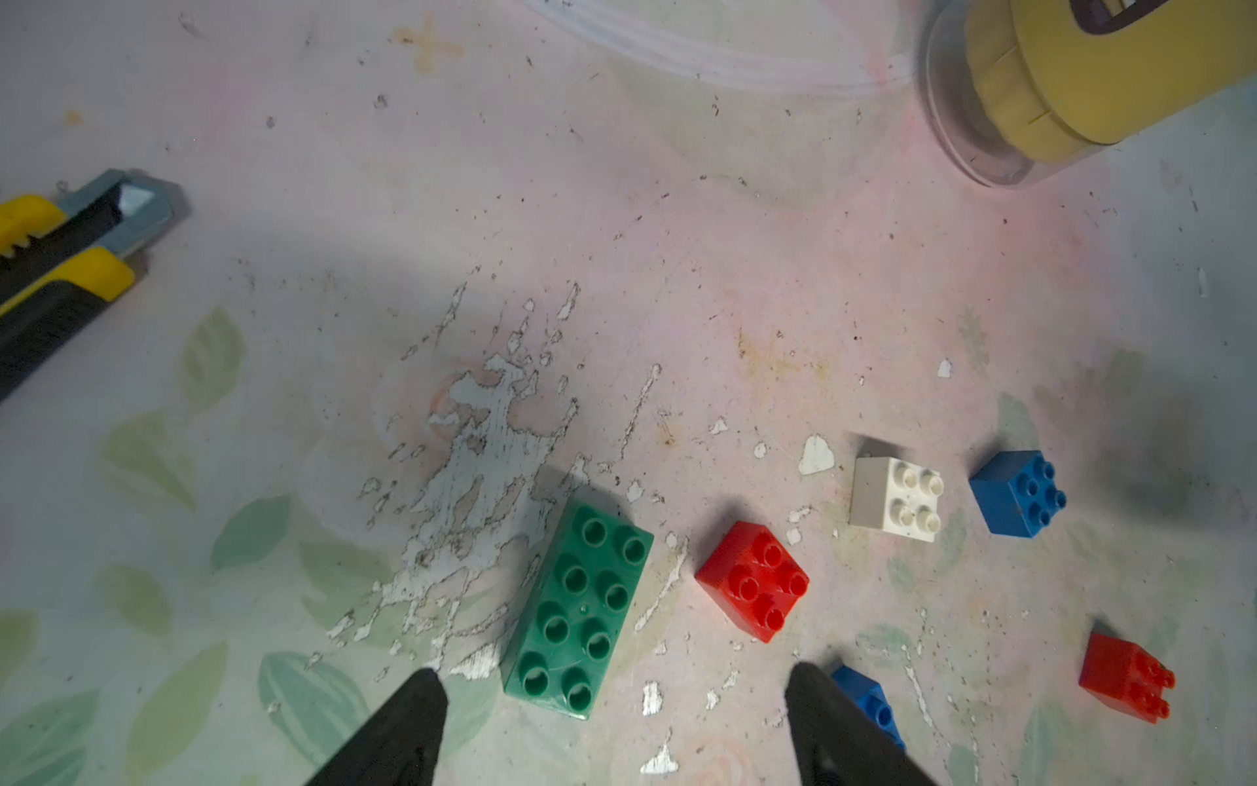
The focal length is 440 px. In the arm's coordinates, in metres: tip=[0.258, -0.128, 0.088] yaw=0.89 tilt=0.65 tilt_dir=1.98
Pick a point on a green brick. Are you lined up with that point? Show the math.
Green brick: pixel (556, 659)
Going straight down, the gripper lands at: (559, 598)
Offset right in the image ~ -0.001 m
Offset up in the image ~ -0.018 m
Image right, in the arm's axes = (cos(yaw), sin(yaw)) = (cos(0.89), sin(0.89)) = (0.629, 0.777)
Image up, in the arm's axes = (-sin(yaw), cos(yaw)) = (-0.777, 0.629)
Move = offset right * image right + offset up * image up = -0.001 * (0.629, 0.777) + (-0.018) * (-0.777, 0.629) = (0.013, -0.012) m
Goal = tip + move = (0.258, -0.128) + (0.013, -0.012) = (0.271, -0.140) m
Length of the move = sqrt(0.013**2 + (-0.012)**2) = 0.018 m
Lined up (within 0.02 m)? 0.018 < 0.02, so yes
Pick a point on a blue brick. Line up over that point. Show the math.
Blue brick: pixel (1019, 495)
Going straight down, the gripper lands at: (559, 598)
Offset right in the image ~ 0.233 m
Offset up in the image ~ 0.027 m
Image right, in the arm's axes = (cos(yaw), sin(yaw)) = (cos(0.89), sin(0.89)) = (0.629, 0.777)
Image up, in the arm's axes = (-sin(yaw), cos(yaw)) = (-0.777, 0.629)
Move = offset right * image right + offset up * image up = 0.233 * (0.629, 0.777) + 0.027 * (-0.777, 0.629) = (0.126, 0.198) m
Goal = tip + move = (0.258, -0.128) + (0.126, 0.198) = (0.384, 0.070) m
Length of the move = sqrt(0.126**2 + 0.198**2) = 0.235 m
Lined up already (within 0.02 m)? 0.235 >= 0.02, so no
